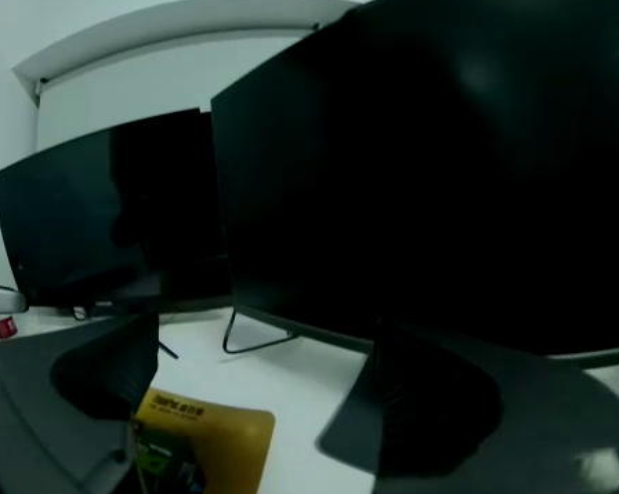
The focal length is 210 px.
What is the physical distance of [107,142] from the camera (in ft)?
0.761

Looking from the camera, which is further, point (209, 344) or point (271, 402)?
point (209, 344)

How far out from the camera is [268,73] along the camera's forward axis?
17.5 cm

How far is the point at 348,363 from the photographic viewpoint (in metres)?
0.322

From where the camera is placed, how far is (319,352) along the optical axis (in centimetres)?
35.3

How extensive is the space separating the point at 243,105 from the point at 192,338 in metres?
0.445

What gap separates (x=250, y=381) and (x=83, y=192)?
453 millimetres

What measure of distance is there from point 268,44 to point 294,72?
2.363 feet

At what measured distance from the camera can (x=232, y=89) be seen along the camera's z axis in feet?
0.670

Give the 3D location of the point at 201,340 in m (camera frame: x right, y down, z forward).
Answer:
(-0.215, 0.202, 0.382)

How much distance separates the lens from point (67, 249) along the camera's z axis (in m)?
0.248

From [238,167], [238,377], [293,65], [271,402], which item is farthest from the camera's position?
[238,377]

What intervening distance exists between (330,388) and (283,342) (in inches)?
5.20

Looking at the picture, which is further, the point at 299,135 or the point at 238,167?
the point at 238,167

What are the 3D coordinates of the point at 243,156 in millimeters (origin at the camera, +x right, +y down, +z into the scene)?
(-74, -106, 219)

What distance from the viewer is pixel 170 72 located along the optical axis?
1.537 feet

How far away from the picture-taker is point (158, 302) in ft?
1.127

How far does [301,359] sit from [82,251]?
0.469 meters

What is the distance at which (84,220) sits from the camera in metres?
0.251

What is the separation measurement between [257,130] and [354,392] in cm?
34.4

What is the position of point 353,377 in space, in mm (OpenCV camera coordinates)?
(70, 192, 294)

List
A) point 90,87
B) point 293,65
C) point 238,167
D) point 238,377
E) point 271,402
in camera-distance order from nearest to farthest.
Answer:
point 293,65 < point 238,167 < point 271,402 < point 238,377 < point 90,87

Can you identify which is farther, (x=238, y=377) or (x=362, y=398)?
(x=238, y=377)
